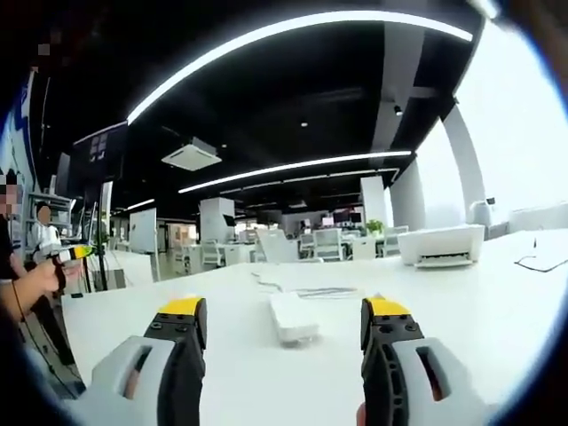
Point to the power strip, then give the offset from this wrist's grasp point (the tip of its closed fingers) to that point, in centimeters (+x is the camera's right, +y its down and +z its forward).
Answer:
(293,318), offset (0.6, 11.8, 15.7)

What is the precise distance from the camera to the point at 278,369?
7.51 inches

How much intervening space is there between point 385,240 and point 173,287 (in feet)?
9.93

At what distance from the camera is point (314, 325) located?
0.25 metres

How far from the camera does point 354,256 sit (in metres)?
2.89

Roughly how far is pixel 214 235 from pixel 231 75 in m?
4.25

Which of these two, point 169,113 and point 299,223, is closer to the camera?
point 169,113

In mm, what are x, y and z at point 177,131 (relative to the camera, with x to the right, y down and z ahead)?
(-1864, -1481, 2659)

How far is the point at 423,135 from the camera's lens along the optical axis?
2858mm

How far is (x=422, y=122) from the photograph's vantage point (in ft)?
8.33

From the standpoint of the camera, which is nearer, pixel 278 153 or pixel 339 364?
pixel 339 364

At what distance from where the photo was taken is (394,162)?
14.722 ft

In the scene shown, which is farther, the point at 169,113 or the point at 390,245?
the point at 390,245

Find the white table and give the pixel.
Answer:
(497, 311)

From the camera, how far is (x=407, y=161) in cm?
413.1

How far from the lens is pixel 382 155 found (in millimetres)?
3780

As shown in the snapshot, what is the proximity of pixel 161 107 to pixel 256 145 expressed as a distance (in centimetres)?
205.7

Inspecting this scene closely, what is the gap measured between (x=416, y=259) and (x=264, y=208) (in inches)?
195.63

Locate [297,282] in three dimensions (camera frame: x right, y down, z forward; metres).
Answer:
(0.054, 0.250, 0.672)
